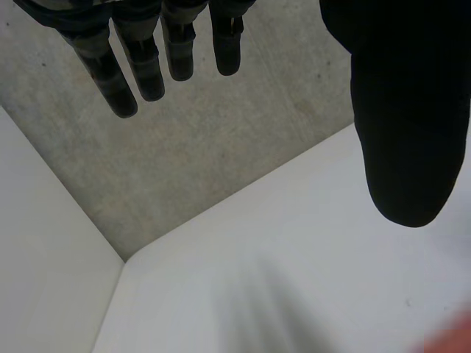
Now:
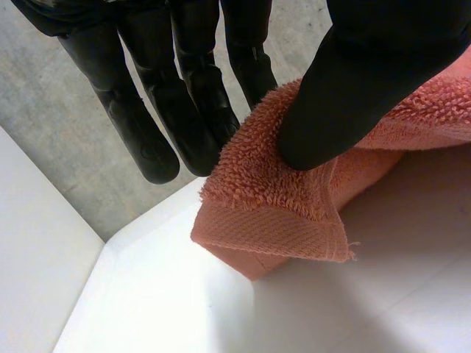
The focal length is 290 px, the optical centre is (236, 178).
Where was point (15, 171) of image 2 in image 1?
[54, 201]
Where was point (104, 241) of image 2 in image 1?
[124, 261]
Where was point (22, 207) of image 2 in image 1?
[60, 236]
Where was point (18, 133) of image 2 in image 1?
[56, 164]
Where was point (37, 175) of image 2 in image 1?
[70, 202]
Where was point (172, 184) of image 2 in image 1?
[186, 212]
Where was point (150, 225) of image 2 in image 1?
[166, 253]
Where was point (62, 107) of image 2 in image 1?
[94, 143]
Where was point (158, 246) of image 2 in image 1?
[174, 279]
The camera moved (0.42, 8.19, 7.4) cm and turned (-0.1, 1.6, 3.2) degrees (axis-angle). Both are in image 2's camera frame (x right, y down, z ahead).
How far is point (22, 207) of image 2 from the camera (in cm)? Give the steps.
In image 1: (60, 236)
Lens distortion: small
Corrected for the turn = (60, 236) rotated by (0.1, -1.6, -3.2) degrees = (52, 247)
Shift in y = 247 − 207 = 40 px
Pixels from centre = 247 − 178 = 69 px
Depth = (focal length × move down − pixels from centre × move ahead) ÷ shift = (290 × 8.19 − 69 × 7.4) ÷ 40 = (2375.1 − 510.6) ÷ 40 = 1864.5 ÷ 40 = 46.6 cm
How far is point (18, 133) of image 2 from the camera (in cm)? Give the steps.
In image 1: (56, 164)
Lens distortion: small
Corrected for the turn = (56, 164) rotated by (0.1, -1.6, -3.2) degrees = (44, 174)
Shift in y = 174 − 133 = 41 px
Pixels from centre = 174 − 178 = -4 px
Depth = (focal length × move down − pixels from centre × move ahead) ÷ shift = (290 × 8.19 − (-4) × 7.4) ÷ 41 = (2375.1 − (-29.6)) ÷ 41 = 2404.7 ÷ 41 = 58.7 cm
